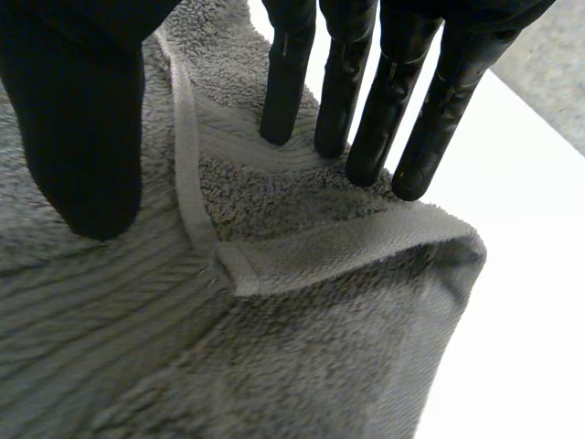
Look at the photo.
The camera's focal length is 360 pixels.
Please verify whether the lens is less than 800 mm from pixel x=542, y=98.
Yes.

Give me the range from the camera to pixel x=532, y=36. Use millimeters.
About 558 mm from the camera.

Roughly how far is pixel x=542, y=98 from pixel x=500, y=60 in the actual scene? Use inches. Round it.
Just about 4 in.

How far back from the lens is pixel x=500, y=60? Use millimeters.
Roughly 594 mm from the viewpoint.

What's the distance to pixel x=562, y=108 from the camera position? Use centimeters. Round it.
Approximately 55 cm.

